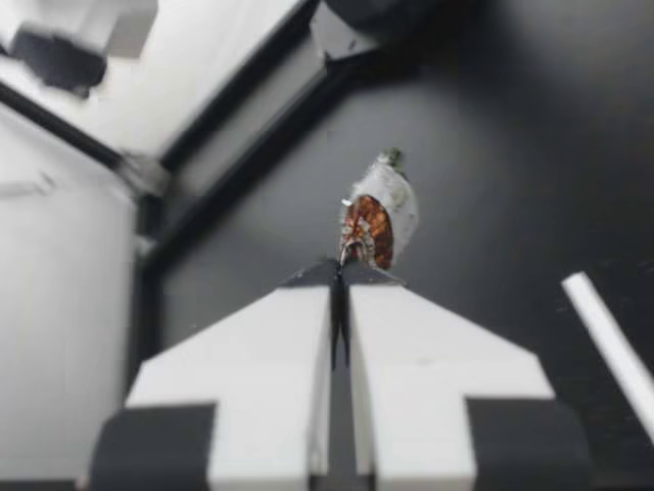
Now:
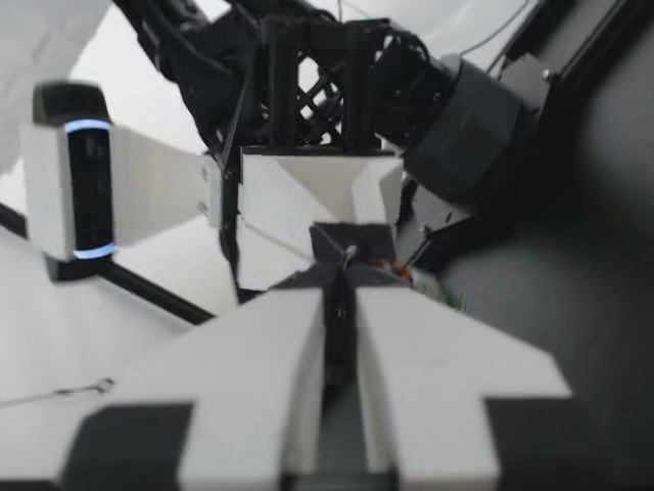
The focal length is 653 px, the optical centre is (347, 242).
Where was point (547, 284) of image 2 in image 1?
[450, 131]
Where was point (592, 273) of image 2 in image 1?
[500, 125]
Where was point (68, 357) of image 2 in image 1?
out of view
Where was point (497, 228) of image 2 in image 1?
[402, 64]
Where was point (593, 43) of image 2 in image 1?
out of view
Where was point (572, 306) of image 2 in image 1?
[475, 157]
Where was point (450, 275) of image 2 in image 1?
[345, 113]
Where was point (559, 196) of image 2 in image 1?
[475, 37]
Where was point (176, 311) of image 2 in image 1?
[30, 117]
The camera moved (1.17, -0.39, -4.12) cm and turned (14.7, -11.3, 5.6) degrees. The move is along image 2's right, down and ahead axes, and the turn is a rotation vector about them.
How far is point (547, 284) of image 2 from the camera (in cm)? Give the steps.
Match in image 1: (450, 131)
Lens distortion: small
Without the rotation = (450, 131) rotated by (-14.7, 11.3, -5.6) degrees = (583, 282)
Disparity in x = 583 - 547 = 36 px
Pixels from centre = 583 - 347 = 236 px
Depth = (focal length × move right - pixels from centre × move ahead) / disparity = (653 × 1.17 - 236 × (-4.12)) / 36 = (764.01 - (-972.32)) / 36 = 1736.33 / 36 = 48.2 cm
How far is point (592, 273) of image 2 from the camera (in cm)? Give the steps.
Match in image 1: (500, 125)
Lens distortion: small
Without the rotation = (500, 125) rotated by (-14.7, 11.3, -5.6) degrees = (636, 270)
Disparity in x = 636 - 592 = 44 px
Pixels from centre = 636 - 347 = 289 px
Depth = (focal length × move right - pixels from centre × move ahead) / disparity = (653 × 1.17 - 289 × (-4.12)) / 44 = (764.01 - (-1190.68)) / 44 = 1954.69 / 44 = 44.4 cm
